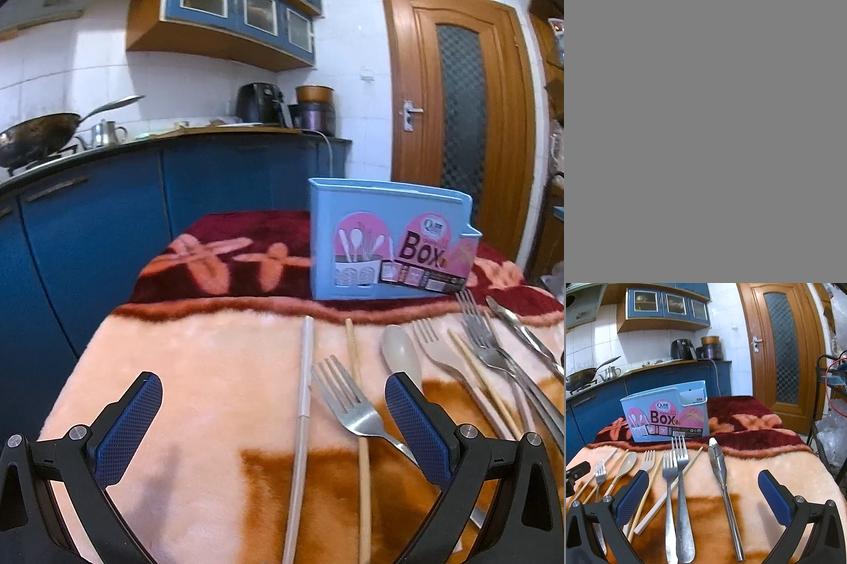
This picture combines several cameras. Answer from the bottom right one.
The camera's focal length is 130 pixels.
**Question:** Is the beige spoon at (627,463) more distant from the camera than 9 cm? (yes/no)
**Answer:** Yes.

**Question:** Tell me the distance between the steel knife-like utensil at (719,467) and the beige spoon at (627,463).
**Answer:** Around 16 cm, point to point.

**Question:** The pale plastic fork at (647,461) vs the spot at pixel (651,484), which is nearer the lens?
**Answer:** Going with the spot at pixel (651,484).

